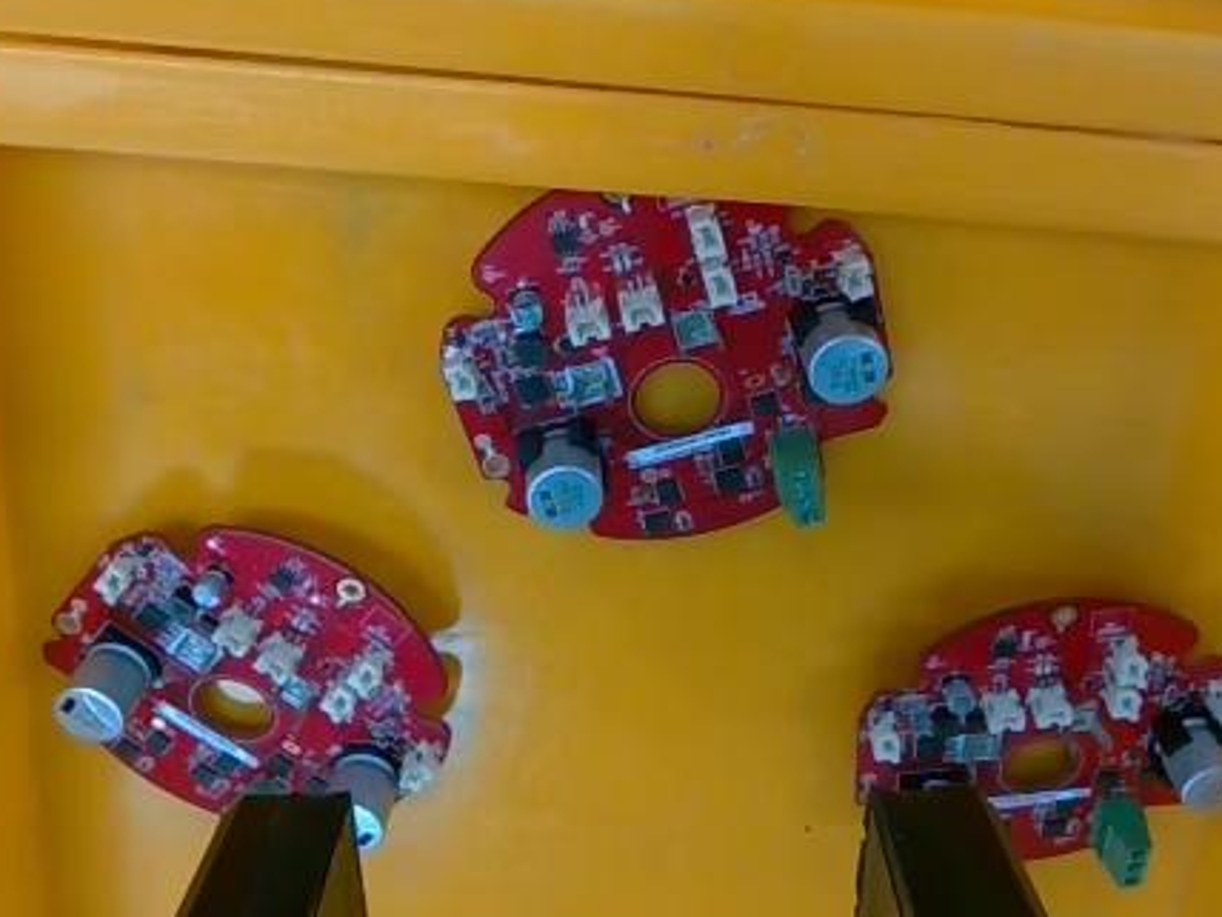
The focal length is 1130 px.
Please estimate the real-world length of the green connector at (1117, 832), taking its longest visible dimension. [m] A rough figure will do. 0.02
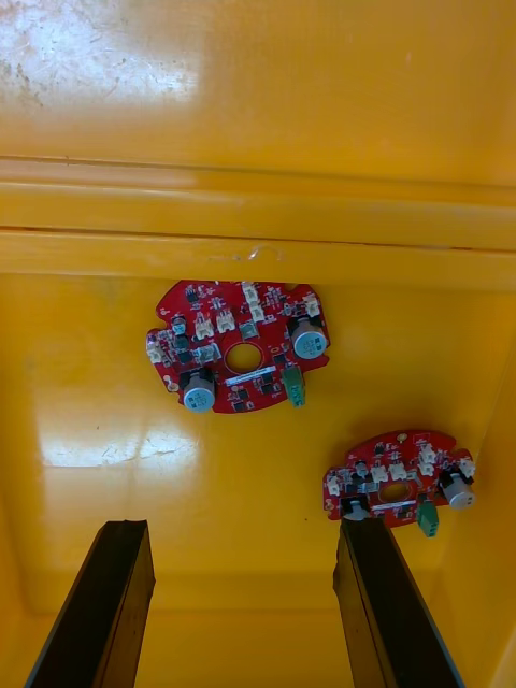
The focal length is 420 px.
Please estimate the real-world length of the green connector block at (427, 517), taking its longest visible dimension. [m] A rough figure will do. 0.02
